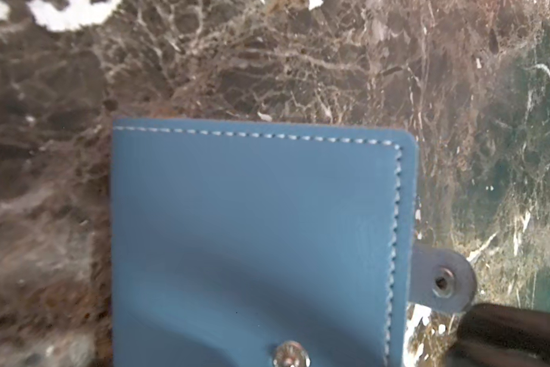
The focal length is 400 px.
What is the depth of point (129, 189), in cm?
9.2
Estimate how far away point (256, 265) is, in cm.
8.7
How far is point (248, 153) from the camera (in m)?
0.086
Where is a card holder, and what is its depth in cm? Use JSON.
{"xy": [248, 236], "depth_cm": 8.7}
